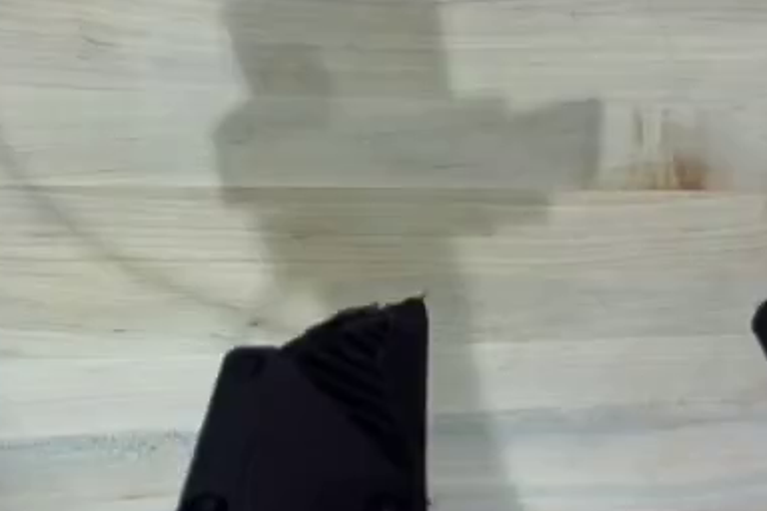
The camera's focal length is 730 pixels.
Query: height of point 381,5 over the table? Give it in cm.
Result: 0.0 centimetres
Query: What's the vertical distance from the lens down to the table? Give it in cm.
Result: 36.6 centimetres
